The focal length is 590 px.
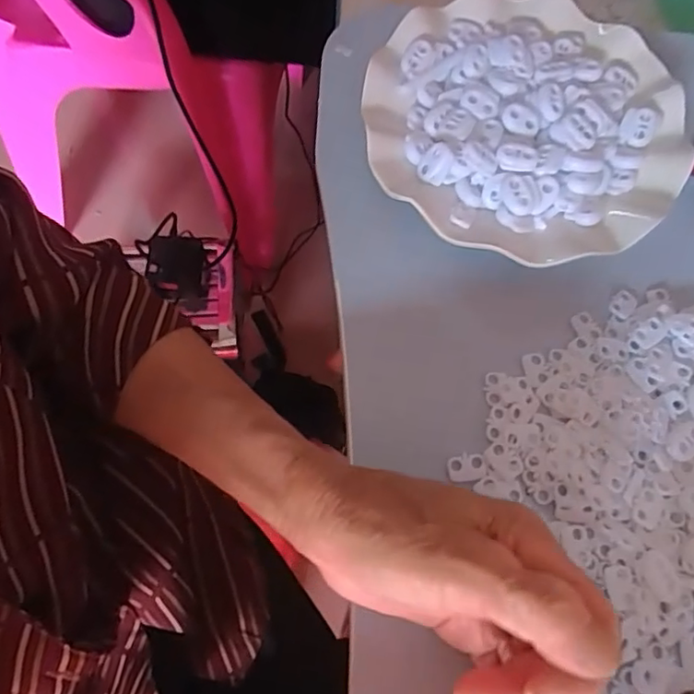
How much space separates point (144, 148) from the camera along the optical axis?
1463mm

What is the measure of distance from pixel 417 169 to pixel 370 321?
0.088m

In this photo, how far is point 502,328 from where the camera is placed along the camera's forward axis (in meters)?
0.303

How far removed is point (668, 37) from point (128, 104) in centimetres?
131.2

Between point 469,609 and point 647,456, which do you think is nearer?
point 469,609

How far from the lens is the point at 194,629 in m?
0.344

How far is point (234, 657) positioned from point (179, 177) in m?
1.299

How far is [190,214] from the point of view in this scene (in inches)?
60.70

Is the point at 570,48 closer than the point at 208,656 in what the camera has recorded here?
Yes

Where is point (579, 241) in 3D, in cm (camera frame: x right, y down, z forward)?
(12.4, -5.6, 31.0)

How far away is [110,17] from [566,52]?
0.628m

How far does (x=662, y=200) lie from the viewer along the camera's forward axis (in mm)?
310

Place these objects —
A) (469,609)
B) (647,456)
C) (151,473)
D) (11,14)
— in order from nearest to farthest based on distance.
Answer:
(469,609) < (647,456) < (151,473) < (11,14)

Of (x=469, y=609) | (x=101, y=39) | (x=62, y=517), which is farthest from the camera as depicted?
(x=101, y=39)

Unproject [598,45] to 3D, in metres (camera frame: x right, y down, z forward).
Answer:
(0.150, -0.179, 0.348)

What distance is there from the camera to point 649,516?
0.262 metres

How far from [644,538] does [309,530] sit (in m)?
0.156

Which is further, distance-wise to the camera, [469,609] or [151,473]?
[151,473]

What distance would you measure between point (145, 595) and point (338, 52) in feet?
1.135

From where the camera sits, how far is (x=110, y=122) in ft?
4.802

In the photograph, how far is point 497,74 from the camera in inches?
12.98

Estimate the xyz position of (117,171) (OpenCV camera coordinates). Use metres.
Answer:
(-0.591, -0.451, 1.543)

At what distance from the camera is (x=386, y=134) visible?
1.063 ft
